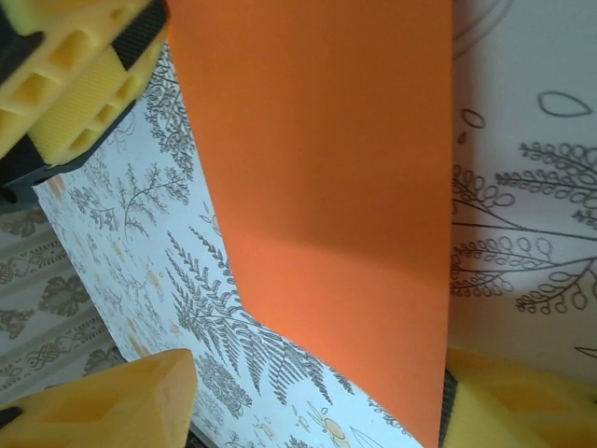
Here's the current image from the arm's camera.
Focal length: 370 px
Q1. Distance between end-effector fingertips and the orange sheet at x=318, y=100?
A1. 6.4 cm away.

